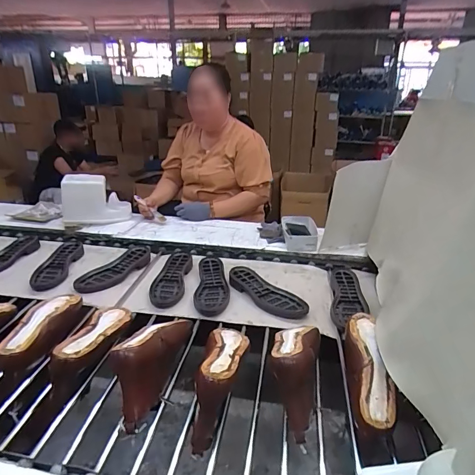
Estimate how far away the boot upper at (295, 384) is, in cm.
72.5
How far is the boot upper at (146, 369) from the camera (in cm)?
74.2
